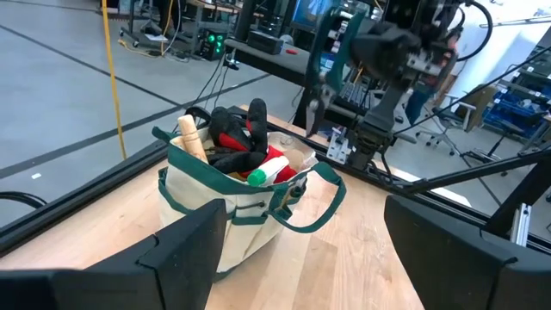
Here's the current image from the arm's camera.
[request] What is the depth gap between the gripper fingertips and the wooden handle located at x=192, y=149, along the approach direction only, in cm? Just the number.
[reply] 15.7
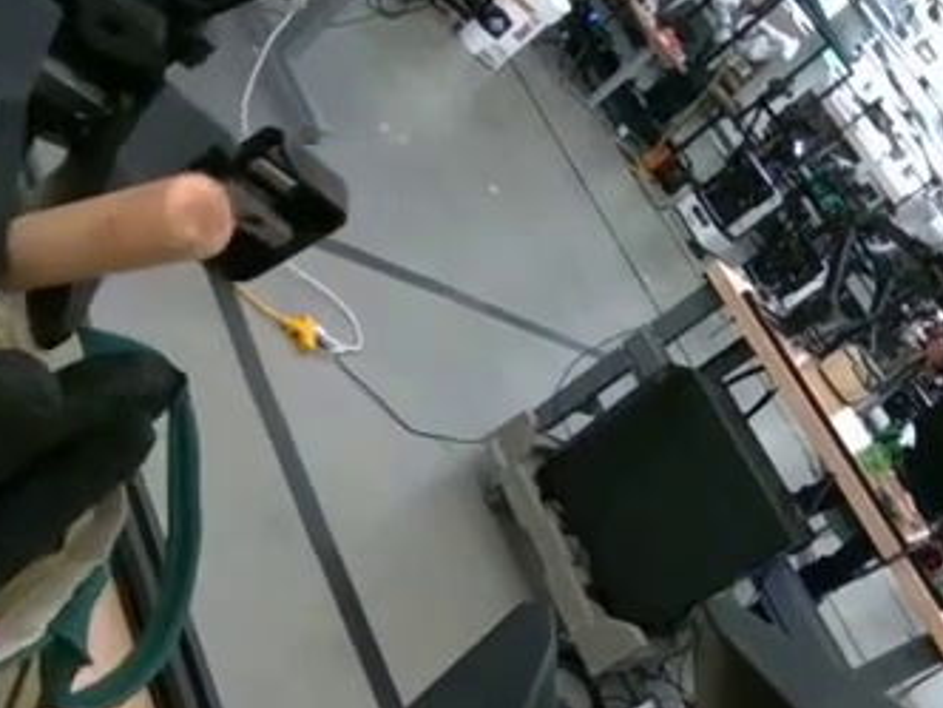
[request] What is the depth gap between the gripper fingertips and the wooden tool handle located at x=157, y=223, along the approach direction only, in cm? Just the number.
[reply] 9.1
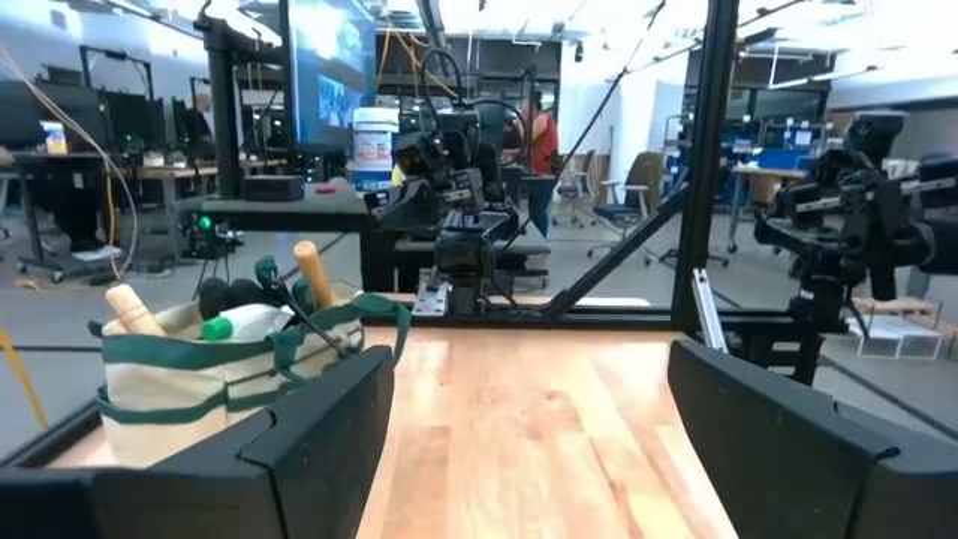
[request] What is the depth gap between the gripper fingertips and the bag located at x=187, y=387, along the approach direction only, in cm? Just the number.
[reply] 16.4
